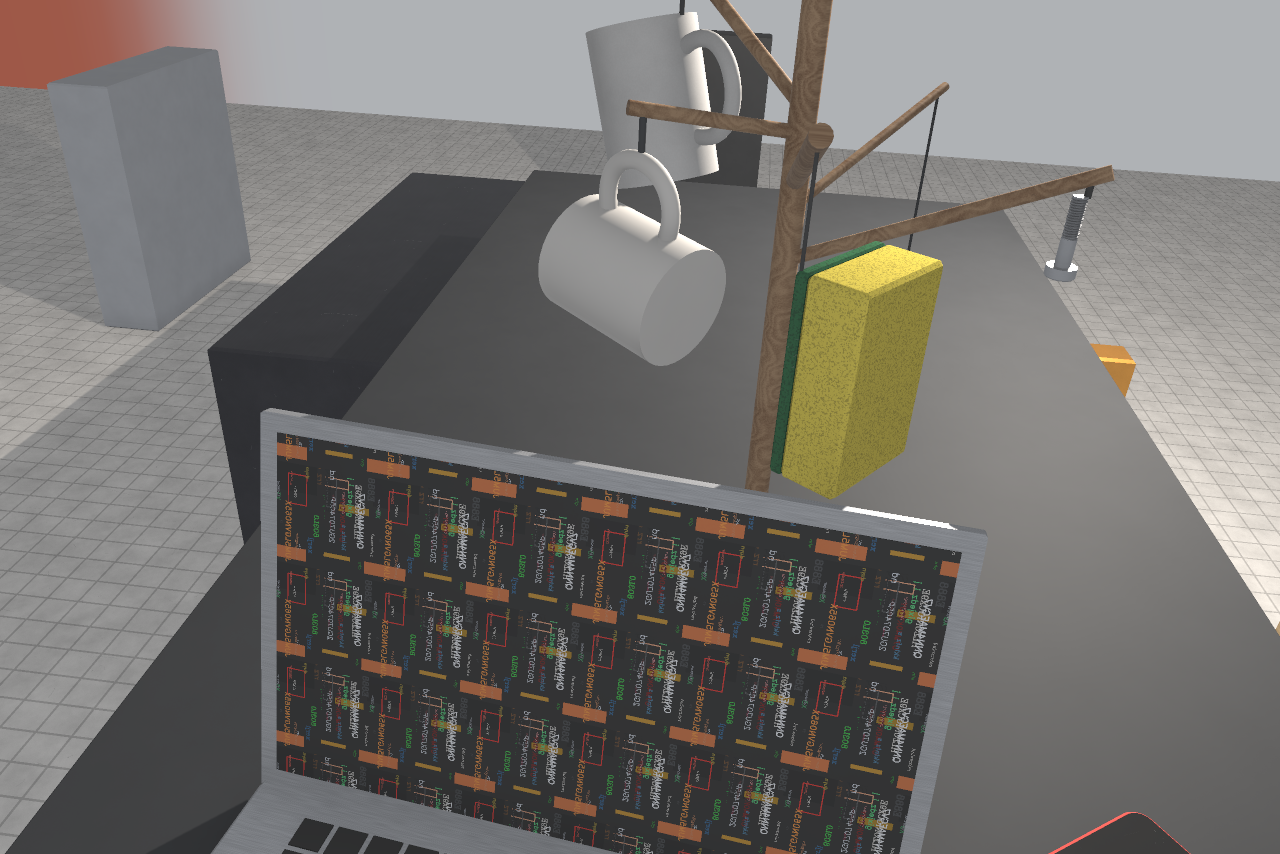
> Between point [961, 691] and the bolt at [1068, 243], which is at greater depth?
point [961, 691]
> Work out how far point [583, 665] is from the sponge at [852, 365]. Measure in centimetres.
18.5
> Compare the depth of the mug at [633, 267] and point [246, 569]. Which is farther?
point [246, 569]
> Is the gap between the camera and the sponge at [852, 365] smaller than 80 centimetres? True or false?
True.
